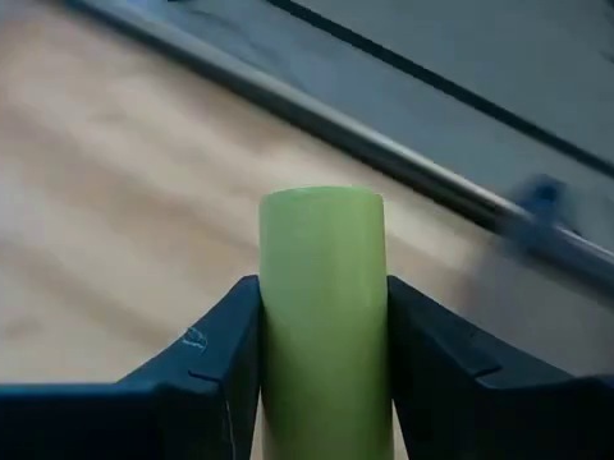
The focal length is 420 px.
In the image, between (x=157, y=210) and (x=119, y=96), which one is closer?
(x=157, y=210)

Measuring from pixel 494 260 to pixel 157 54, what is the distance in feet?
1.282

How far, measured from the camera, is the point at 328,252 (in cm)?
8.9

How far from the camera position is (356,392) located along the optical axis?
0.086 meters

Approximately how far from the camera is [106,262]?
0.333 meters

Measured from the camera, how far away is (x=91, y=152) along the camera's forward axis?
0.370 metres

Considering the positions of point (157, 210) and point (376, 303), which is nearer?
point (376, 303)

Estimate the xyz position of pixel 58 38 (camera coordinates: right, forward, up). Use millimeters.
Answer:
(-258, 415, 199)

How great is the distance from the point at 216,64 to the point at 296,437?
40.3 centimetres

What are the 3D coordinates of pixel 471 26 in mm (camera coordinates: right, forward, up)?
(681, 1745, 848)

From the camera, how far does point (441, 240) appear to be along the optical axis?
0.390 m

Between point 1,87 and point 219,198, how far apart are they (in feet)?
0.791

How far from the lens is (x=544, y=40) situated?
177.1cm

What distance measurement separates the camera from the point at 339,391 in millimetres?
85

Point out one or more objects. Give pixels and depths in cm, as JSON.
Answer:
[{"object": "light green bar-shaped block", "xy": [321, 294], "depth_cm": 8.7}]

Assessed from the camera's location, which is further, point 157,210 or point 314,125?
point 314,125

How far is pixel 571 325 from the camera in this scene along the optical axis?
1.229 ft

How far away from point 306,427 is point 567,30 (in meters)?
2.241
